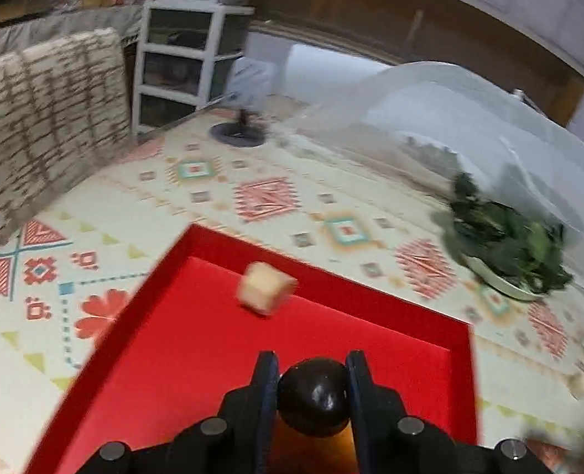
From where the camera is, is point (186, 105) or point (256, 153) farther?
point (186, 105)

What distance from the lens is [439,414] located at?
8.00 inches

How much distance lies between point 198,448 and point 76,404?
0.130m

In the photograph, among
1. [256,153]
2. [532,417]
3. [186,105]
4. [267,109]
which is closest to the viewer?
[532,417]

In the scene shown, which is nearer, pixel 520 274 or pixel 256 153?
pixel 520 274

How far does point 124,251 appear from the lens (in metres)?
0.259

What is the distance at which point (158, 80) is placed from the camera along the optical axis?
52.08 inches

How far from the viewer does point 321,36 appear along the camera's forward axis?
1324 millimetres

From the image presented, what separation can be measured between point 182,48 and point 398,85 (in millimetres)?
1102

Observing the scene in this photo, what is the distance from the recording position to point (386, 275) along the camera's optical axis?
0.312 m

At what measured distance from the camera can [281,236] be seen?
1.046ft

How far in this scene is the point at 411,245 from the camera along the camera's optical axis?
36.3cm

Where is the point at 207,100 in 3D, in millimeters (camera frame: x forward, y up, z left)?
(1305, 572, 354)

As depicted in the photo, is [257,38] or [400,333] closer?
[400,333]

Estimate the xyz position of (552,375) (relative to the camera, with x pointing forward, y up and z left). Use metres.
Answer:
(0.256, -0.138, -0.272)

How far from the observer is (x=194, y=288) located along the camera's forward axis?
24.3 cm

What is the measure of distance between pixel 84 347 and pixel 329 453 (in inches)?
6.59

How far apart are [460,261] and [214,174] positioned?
302 mm

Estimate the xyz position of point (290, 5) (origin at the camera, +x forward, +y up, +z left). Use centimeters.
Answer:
(134.5, 110.8, 2.5)

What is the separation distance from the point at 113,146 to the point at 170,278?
0.486 metres

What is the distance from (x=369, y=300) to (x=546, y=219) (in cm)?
34.3

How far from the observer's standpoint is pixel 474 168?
522mm

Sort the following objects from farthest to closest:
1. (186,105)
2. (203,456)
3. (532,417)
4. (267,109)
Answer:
(186,105) → (267,109) → (532,417) → (203,456)
